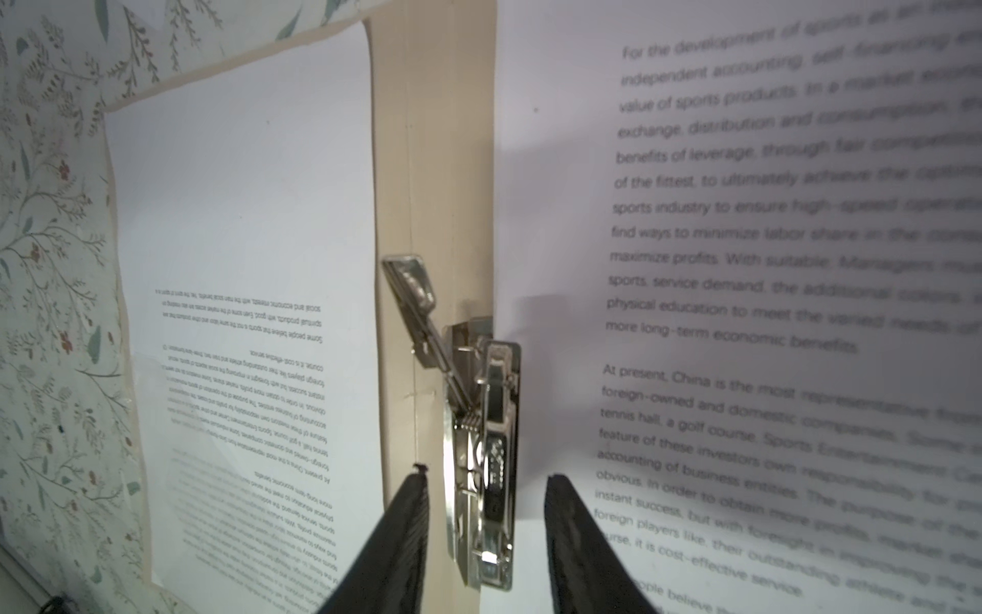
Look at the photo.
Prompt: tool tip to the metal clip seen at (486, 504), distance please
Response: 0.9 cm.

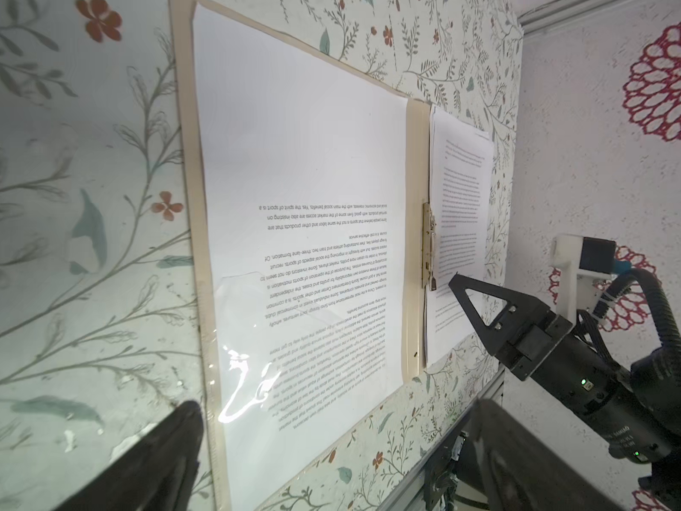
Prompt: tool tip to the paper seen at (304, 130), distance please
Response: 18.1 cm.

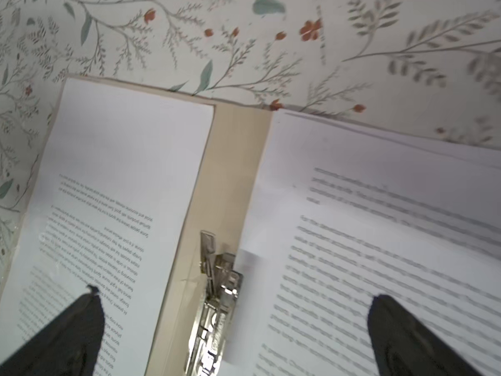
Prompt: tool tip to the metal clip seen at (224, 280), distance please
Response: 11.4 cm.

